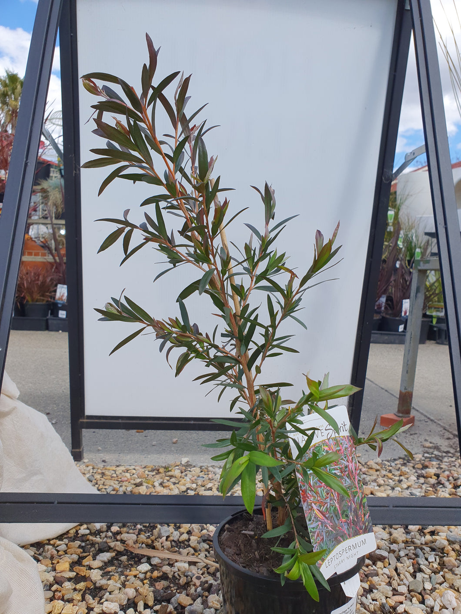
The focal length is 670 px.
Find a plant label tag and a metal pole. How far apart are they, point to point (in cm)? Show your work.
Plant label tag: at (329, 505), depth ≈ 72.4 cm
Metal pole: at (412, 346), depth ≈ 165.7 cm
Difference across the image ≈ 36.3 cm
Depth difference = 165.7 - 72.4 = 93.3 cm
Straight-line distance = √(difference across the image² + depth difference²) = √(36.3² + 93.3²) = 100.1 cm
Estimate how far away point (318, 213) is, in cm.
128.7
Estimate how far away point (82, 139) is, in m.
1.232
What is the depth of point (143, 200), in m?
1.260
